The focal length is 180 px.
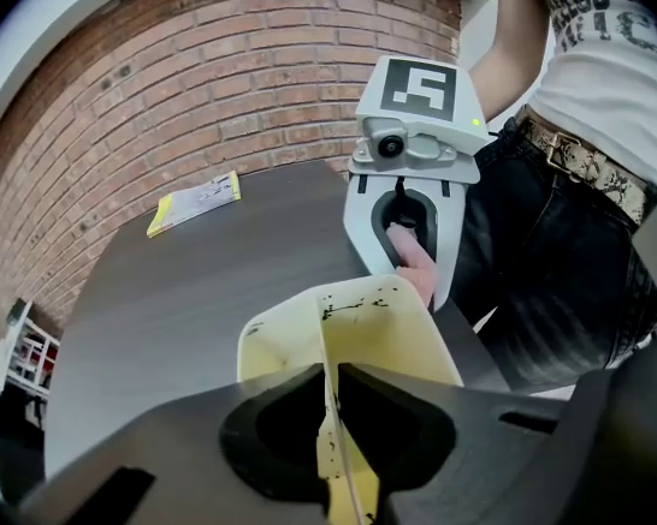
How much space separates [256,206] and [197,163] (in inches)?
12.53

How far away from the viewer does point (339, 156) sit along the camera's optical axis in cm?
59.2

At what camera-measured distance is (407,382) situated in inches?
2.61

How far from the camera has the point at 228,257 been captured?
0.277 meters

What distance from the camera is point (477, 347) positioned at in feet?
0.506

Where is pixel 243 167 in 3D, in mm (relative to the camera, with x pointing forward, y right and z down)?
(521, -271, -308)

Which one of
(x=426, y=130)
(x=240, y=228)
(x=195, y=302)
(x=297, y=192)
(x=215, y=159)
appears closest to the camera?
(x=426, y=130)

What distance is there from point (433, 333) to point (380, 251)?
0.064 metres

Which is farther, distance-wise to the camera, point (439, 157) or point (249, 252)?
point (249, 252)

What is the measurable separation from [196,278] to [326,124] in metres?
0.568

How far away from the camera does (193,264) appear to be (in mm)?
273

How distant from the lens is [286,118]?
0.462 meters

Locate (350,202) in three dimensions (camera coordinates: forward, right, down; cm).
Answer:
(13.3, 1.7, -4.6)

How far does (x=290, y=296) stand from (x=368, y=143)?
183mm

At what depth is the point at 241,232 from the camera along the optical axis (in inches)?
12.62

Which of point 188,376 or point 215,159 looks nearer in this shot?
point 188,376

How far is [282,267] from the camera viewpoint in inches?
10.06

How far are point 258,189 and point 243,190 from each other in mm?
46

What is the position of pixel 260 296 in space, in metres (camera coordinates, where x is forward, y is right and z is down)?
(0.225, -0.089, 0.043)

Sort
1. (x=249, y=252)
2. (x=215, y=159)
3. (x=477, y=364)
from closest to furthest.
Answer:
(x=477, y=364) → (x=249, y=252) → (x=215, y=159)

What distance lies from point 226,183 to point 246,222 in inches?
8.96

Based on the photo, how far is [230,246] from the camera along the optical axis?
296 millimetres

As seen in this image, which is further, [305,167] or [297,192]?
[305,167]
